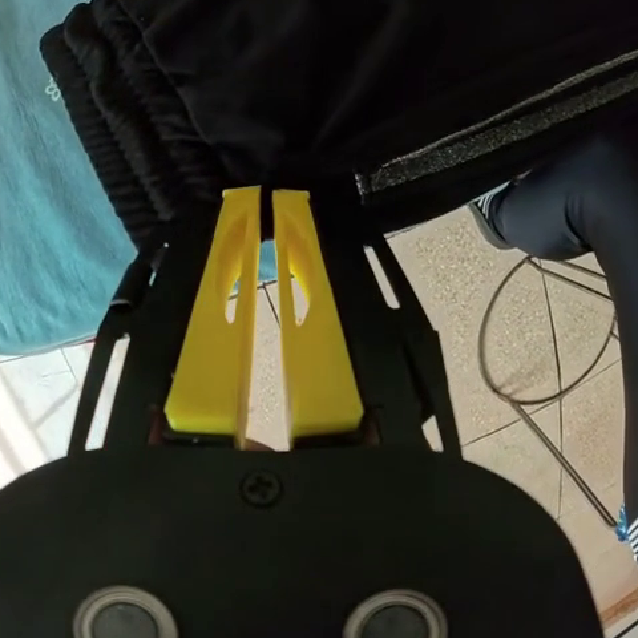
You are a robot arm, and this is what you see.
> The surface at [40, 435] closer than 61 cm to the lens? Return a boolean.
false
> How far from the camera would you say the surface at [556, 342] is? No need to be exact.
110 cm
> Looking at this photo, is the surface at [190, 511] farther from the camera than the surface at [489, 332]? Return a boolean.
false
